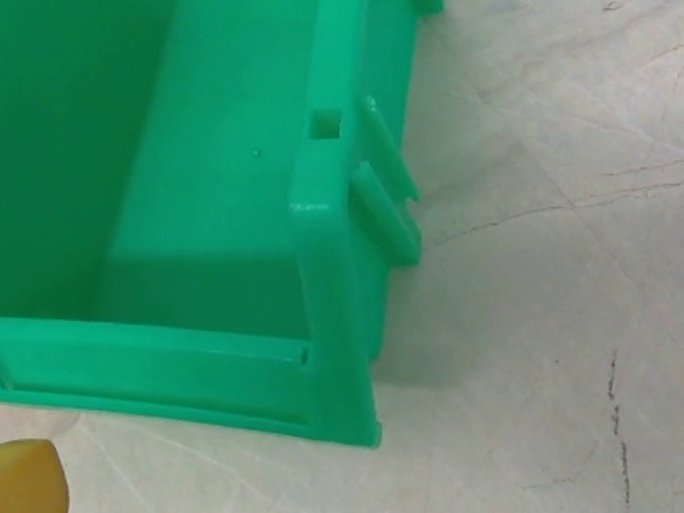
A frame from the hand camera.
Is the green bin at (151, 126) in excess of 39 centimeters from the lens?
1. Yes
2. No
2
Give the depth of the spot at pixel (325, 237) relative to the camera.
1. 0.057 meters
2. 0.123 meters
2
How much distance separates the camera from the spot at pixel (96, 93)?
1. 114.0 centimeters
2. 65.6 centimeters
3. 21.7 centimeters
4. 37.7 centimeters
3
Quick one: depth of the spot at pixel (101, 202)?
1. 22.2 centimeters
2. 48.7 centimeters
1
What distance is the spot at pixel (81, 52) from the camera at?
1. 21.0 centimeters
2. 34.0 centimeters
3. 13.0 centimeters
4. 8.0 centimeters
1
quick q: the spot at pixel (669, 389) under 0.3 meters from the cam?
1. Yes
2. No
1
